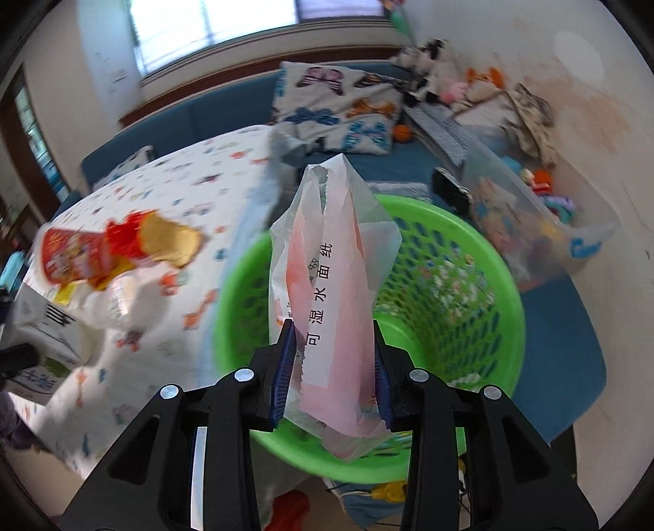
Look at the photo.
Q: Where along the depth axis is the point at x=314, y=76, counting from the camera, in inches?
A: 35.1in, roughly.
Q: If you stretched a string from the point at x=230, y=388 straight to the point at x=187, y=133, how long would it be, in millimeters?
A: About 1443mm apart.
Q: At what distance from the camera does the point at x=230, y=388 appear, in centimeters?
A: The camera is 6.7cm from the point at x=230, y=388.
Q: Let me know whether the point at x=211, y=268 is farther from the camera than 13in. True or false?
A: False.
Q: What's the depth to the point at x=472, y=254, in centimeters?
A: The depth is 22.8cm.
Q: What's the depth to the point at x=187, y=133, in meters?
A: Approximately 1.070m.
